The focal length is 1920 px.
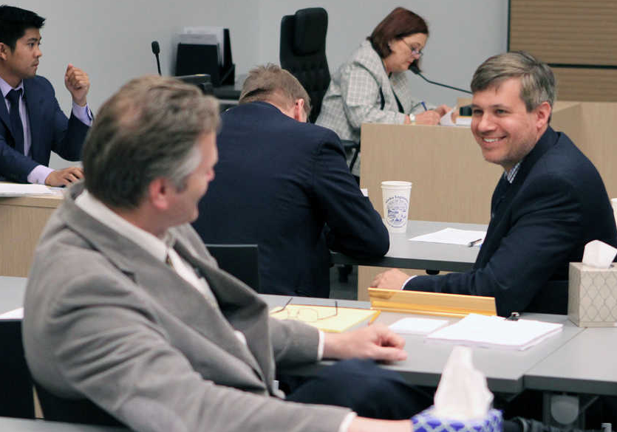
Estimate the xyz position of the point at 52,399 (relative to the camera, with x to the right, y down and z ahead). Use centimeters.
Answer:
(-40, 29, 298)

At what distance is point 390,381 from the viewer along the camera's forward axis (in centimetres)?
324

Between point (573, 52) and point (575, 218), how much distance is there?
9.96 m

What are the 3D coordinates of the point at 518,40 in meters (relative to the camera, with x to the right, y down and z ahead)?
(1.59, -1.32, 14.49)

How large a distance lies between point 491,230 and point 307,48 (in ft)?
20.1

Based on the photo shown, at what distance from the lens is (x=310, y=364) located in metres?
3.58

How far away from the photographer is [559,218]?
4.57 metres

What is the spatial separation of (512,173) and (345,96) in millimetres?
4912

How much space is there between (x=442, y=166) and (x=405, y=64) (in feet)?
5.69

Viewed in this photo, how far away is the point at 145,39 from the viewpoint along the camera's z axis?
12.5 m

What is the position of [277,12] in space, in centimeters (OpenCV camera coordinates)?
(-26, -168, 1582)

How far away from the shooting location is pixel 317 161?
5.40 metres

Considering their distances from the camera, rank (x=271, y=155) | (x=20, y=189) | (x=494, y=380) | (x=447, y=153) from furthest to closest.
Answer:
(x=447, y=153) > (x=20, y=189) > (x=271, y=155) > (x=494, y=380)

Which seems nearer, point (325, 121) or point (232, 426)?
point (232, 426)

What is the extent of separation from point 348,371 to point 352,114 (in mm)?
6678

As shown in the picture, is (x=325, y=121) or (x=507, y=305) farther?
(x=325, y=121)

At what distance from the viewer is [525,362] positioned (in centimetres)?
357

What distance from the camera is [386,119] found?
9726mm

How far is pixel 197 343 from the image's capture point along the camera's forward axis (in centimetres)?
282

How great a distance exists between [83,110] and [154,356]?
5398 millimetres

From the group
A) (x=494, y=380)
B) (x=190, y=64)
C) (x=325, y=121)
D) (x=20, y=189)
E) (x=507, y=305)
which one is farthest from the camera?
(x=190, y=64)

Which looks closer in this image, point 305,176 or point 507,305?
point 507,305

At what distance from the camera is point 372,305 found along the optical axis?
4.42 meters
